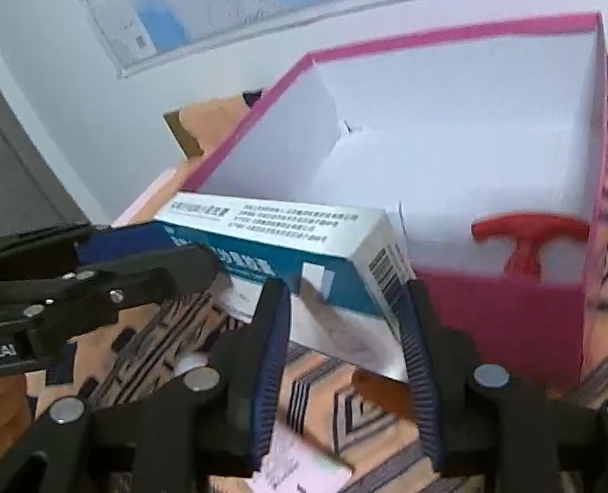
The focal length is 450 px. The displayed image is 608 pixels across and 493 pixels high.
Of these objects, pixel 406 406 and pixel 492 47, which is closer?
pixel 406 406

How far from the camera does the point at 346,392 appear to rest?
0.282m

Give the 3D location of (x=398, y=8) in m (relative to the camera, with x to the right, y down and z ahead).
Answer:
(0.090, -0.230, 0.387)

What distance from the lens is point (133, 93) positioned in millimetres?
791

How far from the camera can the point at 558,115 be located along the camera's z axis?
13.05 inches

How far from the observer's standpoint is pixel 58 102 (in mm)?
1055

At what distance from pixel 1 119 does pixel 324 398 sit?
1424mm

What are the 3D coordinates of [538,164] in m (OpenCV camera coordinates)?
(0.189, -0.062, 0.325)

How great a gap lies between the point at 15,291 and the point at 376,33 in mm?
413

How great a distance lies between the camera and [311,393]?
293 millimetres

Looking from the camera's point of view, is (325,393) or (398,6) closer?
(325,393)

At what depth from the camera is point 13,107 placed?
3.929ft

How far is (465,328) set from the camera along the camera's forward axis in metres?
0.206

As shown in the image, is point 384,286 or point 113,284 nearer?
point 384,286

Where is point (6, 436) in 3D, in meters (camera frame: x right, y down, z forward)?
(-0.142, 0.096, 0.167)

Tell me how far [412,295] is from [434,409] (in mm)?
39

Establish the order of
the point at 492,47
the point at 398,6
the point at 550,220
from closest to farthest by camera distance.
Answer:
1. the point at 550,220
2. the point at 492,47
3. the point at 398,6

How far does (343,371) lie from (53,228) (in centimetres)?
20.0

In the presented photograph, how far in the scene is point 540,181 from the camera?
0.313 m

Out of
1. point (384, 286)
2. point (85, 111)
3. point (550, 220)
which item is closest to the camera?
point (384, 286)

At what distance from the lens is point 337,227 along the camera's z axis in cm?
12.5

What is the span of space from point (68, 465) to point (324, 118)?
1.455 ft

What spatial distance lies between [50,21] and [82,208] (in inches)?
31.23
